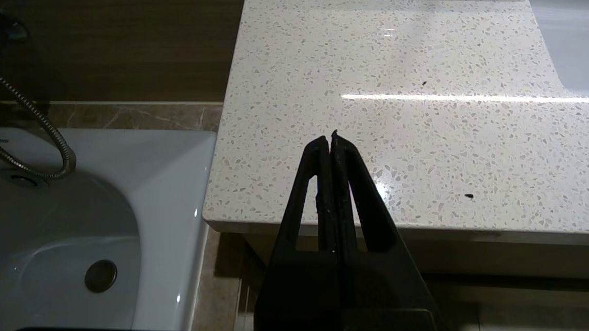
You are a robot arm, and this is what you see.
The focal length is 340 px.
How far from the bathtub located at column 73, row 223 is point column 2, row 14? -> 35.1 cm
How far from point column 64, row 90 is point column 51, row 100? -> 5.4 cm
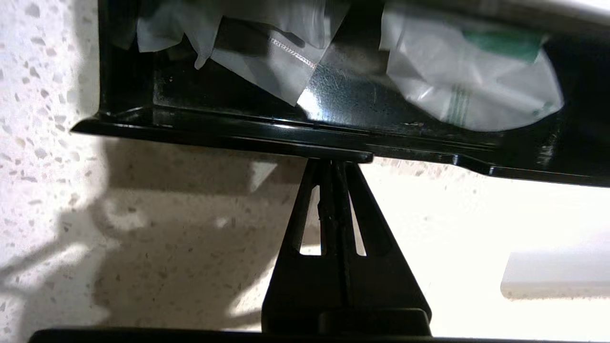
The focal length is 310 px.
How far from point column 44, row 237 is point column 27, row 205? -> 1.7 cm
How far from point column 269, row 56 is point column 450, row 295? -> 18.1 cm
